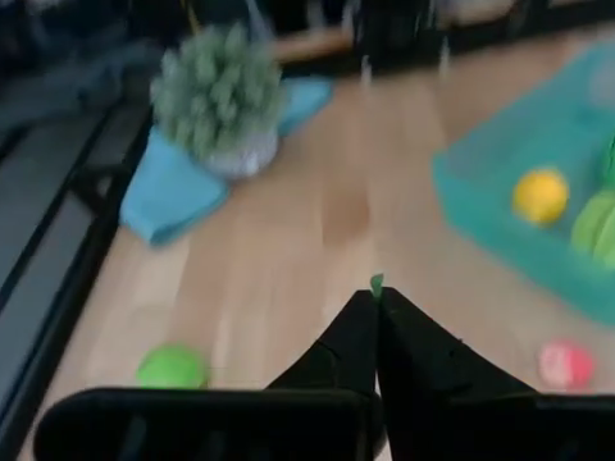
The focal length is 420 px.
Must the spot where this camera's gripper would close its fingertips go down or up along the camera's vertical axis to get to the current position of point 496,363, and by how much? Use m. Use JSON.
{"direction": "down", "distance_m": 0.073}

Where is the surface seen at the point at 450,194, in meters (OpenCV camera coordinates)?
(0.118, -0.030, 0.336)

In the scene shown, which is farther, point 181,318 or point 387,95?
point 387,95

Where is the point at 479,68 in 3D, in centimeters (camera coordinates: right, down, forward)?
(22.7, -21.3, 53.2)

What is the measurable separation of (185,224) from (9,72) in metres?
3.868

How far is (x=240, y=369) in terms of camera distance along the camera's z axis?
1.082 ft

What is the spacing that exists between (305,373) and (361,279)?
299 millimetres

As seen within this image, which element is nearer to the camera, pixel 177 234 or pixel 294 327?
pixel 294 327

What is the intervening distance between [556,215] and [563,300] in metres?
0.072

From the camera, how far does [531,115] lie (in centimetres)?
38.3

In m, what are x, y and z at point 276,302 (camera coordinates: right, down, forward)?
(-0.027, 0.063, 0.364)

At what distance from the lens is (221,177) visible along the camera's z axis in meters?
0.491

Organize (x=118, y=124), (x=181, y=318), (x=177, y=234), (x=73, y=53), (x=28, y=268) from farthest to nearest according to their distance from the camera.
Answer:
(x=73, y=53)
(x=118, y=124)
(x=28, y=268)
(x=177, y=234)
(x=181, y=318)

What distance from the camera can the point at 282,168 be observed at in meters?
0.488

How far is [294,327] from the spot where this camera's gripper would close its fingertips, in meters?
0.244

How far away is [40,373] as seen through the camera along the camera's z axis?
1.187 feet

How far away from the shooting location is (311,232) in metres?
0.409

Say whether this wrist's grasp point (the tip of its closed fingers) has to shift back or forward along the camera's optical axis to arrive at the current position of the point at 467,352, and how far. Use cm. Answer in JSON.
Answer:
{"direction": "back", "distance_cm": 4.0}

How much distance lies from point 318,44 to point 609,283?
21.69 inches

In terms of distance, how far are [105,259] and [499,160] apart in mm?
417

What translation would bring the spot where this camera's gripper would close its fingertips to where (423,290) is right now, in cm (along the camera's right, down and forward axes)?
(7.8, 2.9, 22.6)

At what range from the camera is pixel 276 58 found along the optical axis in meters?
0.653

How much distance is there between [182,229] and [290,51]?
0.364 meters

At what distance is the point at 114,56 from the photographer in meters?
3.064

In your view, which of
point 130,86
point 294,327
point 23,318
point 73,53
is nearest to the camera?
point 294,327

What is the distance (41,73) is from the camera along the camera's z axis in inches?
131.56
